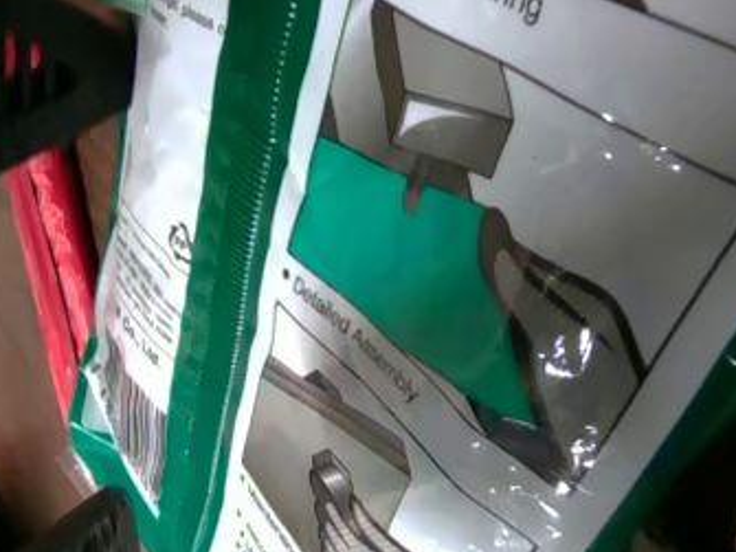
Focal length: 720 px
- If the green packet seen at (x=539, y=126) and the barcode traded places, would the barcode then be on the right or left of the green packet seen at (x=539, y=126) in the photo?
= right
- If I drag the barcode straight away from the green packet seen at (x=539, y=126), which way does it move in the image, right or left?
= left
